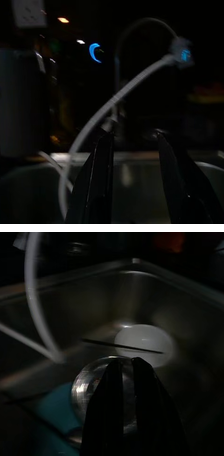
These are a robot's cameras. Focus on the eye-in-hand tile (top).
[INFO] point (122, 126)-the white hose located at (111, 105) closer to camera: The white hose located at (111, 105).
[INFO] which farther point (19, 155) or point (78, 198): Point (19, 155).
[INFO] 3D distance between point (100, 164) and the white hose located at (111, 105): 298 millimeters.
[INFO] point (80, 138) z-depth: 355 millimeters.
